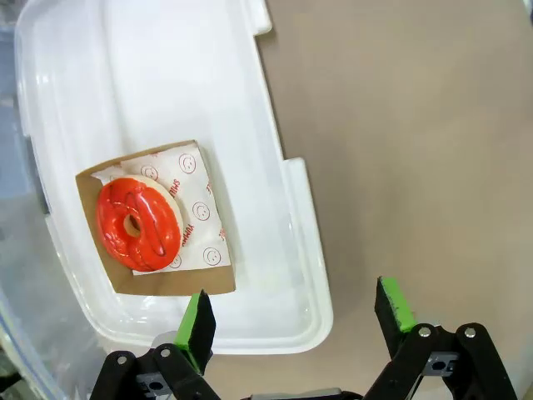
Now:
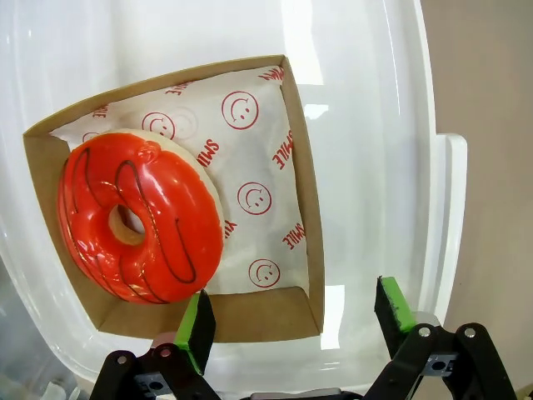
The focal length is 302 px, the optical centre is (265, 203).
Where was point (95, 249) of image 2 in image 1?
[115, 238]
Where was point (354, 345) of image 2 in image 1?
[275, 311]
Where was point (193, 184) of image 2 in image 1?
[162, 203]
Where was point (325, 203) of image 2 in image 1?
[238, 213]
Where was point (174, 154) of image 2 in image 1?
[153, 188]
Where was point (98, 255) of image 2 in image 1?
[116, 241]
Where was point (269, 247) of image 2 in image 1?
[212, 240]
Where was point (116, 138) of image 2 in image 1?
[125, 180]
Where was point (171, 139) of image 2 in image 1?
[155, 180]
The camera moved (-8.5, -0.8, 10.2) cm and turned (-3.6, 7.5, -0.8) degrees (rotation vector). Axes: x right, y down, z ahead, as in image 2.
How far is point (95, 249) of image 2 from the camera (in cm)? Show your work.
Same point in image 1: (115, 238)
Lens distortion: too large to triangulate
Depth by eye ≈ 13.1 cm
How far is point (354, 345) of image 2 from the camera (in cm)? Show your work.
Same point in image 1: (275, 311)
Lens distortion: too large to triangulate
Depth by eye ≈ 17.5 cm
